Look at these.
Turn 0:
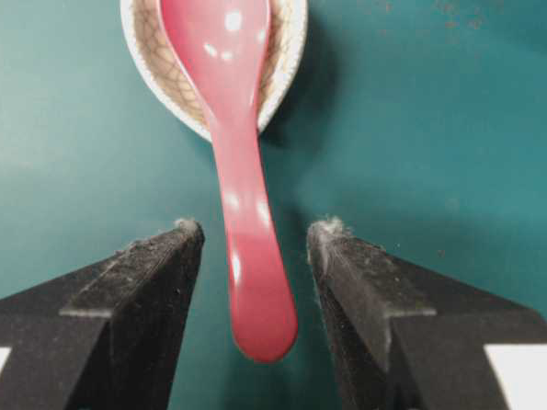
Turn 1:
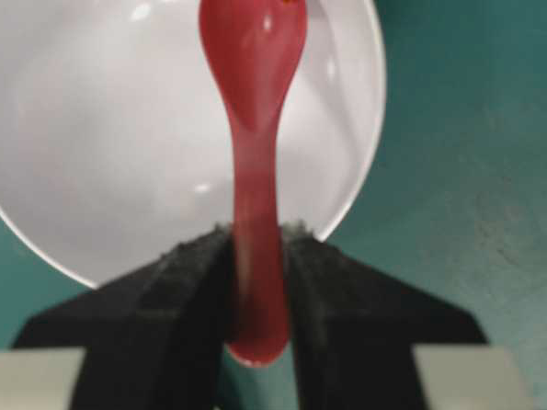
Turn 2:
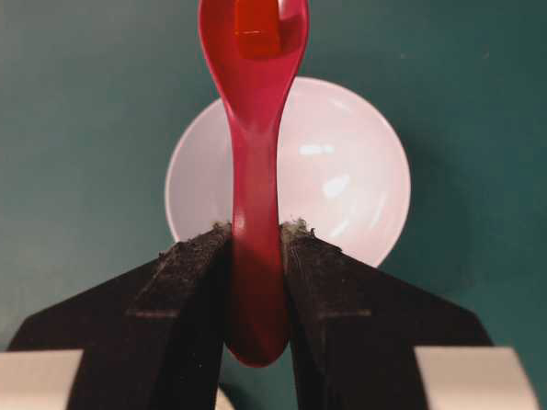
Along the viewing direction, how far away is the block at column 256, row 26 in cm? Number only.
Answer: 16.9
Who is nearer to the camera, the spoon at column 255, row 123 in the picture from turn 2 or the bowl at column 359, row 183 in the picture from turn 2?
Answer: spoon
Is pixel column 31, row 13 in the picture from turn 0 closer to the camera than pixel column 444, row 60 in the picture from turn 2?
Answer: Yes.
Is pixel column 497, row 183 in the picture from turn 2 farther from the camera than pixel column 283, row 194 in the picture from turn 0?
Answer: Yes.
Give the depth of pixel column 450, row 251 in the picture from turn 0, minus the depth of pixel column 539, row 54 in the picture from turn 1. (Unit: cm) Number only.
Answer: -5.4
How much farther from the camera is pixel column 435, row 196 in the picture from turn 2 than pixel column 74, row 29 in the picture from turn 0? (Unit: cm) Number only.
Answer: 19.2
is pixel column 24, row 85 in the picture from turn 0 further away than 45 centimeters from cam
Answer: No.
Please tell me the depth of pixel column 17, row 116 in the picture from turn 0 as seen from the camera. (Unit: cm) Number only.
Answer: 22.8
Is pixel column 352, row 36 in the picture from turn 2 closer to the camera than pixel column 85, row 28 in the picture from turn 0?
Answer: No.
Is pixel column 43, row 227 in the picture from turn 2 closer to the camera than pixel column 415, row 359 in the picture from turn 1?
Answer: No.
